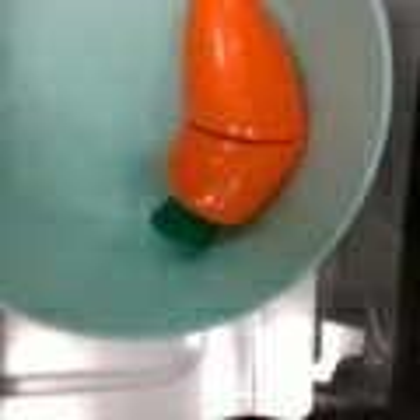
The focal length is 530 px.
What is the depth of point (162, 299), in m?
0.16
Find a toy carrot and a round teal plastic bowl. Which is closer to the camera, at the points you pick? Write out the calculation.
Toy carrot: pixel (243, 131), depth ≈ 14.2 cm
Round teal plastic bowl: pixel (92, 110), depth ≈ 17.2 cm
Depths: 14.2 < 17.2
Answer: toy carrot
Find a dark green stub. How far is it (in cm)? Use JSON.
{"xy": [180, 225], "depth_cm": 15.7}
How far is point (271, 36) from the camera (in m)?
0.14
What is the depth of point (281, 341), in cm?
19.9
